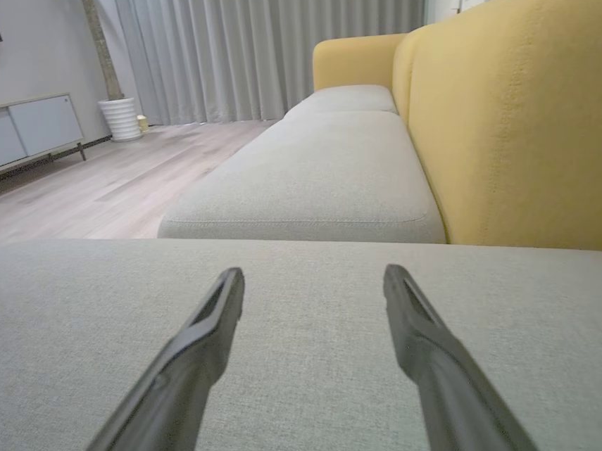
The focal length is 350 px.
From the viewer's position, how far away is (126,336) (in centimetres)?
31.2

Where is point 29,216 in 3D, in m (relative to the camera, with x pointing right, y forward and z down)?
(-1.388, 1.778, -0.047)

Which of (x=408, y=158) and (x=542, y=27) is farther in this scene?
(x=408, y=158)

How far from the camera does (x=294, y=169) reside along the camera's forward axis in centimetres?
78.7

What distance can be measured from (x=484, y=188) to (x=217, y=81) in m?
3.834

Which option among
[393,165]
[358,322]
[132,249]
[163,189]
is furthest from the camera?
[163,189]

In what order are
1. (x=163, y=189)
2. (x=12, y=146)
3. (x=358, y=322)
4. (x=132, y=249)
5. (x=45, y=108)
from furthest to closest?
(x=45, y=108) > (x=12, y=146) > (x=163, y=189) > (x=132, y=249) > (x=358, y=322)

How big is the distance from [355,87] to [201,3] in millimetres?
2140

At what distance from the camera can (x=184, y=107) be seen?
4050 mm

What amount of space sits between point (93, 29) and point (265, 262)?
3656 millimetres

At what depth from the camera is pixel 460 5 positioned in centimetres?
193.5

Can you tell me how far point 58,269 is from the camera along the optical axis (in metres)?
0.456

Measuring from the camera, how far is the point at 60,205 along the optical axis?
6.161 ft

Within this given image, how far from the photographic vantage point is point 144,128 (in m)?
3.680

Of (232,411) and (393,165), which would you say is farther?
(393,165)

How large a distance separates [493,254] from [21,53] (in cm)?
350.4

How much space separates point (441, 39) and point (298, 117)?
65.4 centimetres

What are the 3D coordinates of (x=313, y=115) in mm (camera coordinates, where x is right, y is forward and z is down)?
(51, 1429, -445)

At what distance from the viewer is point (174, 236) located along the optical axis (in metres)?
0.679

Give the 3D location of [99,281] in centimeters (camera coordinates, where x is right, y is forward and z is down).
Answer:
(-24.0, 41.1, 6.7)

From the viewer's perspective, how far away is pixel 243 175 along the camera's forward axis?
0.794m

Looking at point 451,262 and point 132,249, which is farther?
point 132,249

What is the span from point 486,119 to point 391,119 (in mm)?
893
